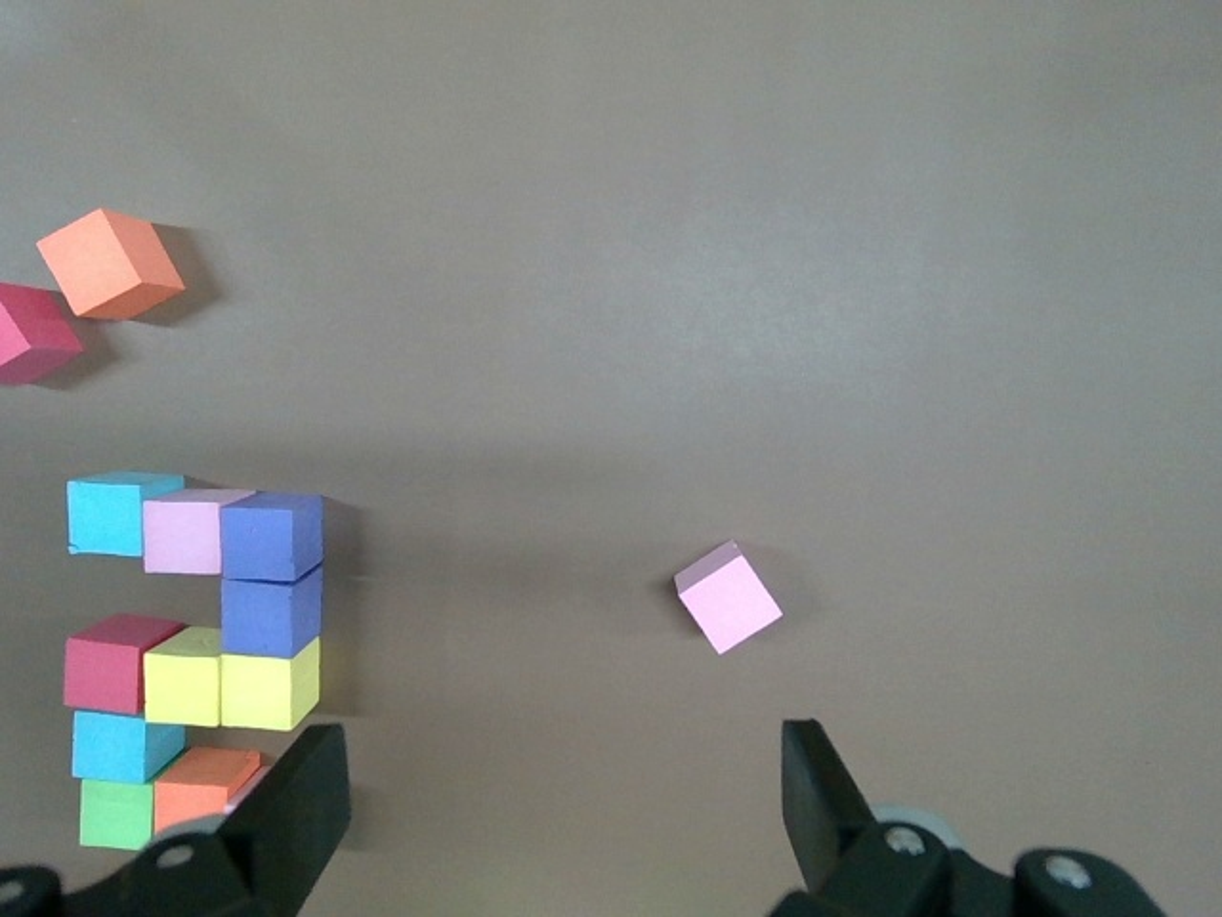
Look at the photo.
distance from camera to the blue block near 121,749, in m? 0.61 m
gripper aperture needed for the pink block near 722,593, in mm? 60 mm
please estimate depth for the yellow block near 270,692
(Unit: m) 0.60 m
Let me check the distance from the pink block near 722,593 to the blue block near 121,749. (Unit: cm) 51 cm
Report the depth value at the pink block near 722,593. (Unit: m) 0.58 m
